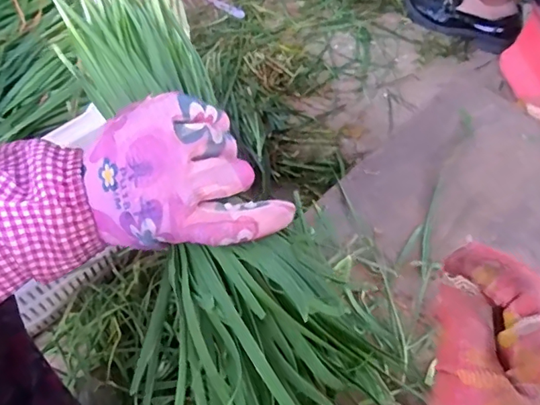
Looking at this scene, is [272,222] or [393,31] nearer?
[272,222]

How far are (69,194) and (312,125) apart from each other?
0.703 meters

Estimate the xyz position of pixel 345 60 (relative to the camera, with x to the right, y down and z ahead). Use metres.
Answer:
(0.157, -0.293, 1.067)

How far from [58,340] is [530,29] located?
971mm

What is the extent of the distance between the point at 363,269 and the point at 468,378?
342mm

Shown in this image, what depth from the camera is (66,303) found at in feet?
2.226

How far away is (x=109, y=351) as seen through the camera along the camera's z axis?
642 millimetres

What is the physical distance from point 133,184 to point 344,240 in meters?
0.336

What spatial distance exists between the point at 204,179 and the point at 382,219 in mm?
357

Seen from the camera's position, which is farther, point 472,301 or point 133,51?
point 133,51

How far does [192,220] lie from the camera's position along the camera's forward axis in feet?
0.928

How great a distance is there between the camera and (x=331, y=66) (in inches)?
41.60

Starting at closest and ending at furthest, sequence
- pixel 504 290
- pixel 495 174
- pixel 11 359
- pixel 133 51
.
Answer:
pixel 504 290 < pixel 133 51 < pixel 11 359 < pixel 495 174

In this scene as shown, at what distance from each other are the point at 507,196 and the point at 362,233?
189 mm

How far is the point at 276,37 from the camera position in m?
1.079

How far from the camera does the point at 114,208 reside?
293mm

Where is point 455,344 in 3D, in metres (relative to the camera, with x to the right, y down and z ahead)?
(0.085, 0.066, 0.227)

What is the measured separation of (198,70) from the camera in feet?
1.212

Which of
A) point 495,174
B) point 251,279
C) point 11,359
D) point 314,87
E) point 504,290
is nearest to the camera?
point 504,290

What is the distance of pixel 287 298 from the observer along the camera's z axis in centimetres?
28.5

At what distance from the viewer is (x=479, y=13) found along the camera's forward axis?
1.140 meters

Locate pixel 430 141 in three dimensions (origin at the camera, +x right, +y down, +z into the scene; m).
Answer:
(0.208, -0.077, 0.661)

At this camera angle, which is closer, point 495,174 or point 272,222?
point 272,222
